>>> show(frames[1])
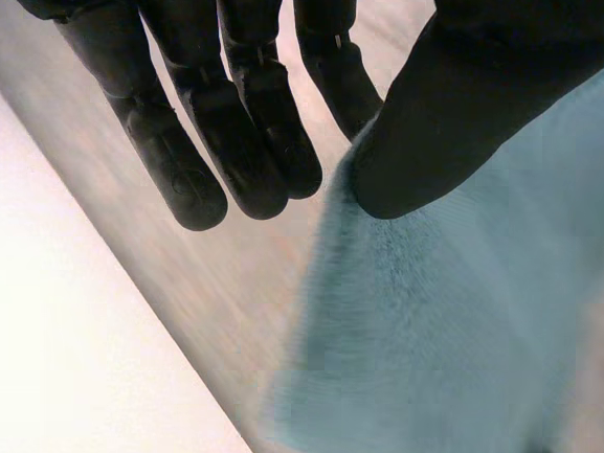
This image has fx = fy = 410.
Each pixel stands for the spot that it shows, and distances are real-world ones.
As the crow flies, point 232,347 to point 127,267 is 23.1 cm.
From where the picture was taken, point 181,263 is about 65.1 cm away.
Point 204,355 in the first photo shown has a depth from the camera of 60.5 cm.
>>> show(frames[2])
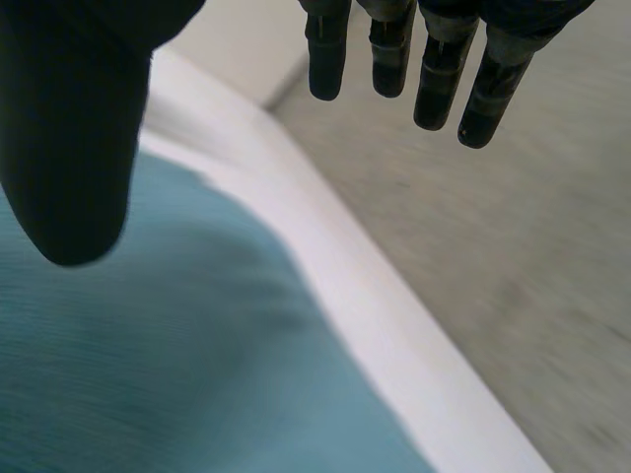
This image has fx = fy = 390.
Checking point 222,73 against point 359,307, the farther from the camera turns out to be point 222,73.
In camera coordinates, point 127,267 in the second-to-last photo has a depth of 67.8 cm.
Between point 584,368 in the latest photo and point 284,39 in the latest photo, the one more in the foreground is point 584,368 in the latest photo.
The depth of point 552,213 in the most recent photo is 51.8 cm.
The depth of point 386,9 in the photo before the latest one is 64.4 cm.
